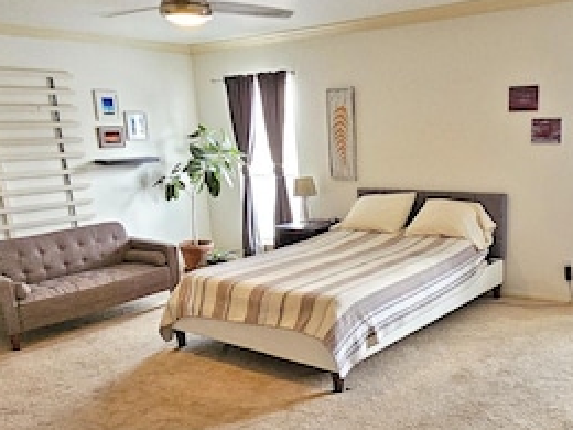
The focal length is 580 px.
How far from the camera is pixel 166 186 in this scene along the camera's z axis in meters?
6.54

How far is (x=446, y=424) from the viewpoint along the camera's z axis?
8.66 ft

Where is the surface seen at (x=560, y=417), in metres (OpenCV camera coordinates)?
(1.33, 0.98, 2.54)

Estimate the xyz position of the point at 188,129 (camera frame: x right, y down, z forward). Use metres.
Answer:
(-0.98, -0.92, 6.82)

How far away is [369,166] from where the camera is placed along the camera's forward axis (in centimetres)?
538

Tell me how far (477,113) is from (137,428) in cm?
331

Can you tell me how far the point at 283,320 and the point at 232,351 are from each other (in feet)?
2.55

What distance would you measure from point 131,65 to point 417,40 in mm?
2917

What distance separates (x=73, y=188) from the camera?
5.94m

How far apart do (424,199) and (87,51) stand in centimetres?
336

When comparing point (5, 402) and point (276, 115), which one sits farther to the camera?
point (276, 115)

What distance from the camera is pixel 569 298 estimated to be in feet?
13.8

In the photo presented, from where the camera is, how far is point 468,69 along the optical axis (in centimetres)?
454

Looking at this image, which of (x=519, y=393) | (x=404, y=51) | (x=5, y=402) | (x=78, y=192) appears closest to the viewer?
(x=519, y=393)

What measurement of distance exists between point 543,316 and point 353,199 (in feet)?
7.21

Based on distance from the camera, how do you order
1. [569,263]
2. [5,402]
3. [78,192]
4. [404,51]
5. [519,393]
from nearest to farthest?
1. [519,393]
2. [5,402]
3. [569,263]
4. [404,51]
5. [78,192]

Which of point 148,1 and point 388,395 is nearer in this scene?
point 388,395

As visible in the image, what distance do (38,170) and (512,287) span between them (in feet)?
13.9

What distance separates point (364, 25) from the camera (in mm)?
5064

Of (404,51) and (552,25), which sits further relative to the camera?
(404,51)

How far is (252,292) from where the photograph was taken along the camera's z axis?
3.48m

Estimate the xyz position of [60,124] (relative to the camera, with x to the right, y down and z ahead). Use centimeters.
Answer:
(-190, -78, 580)

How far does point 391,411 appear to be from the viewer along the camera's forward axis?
2.84m
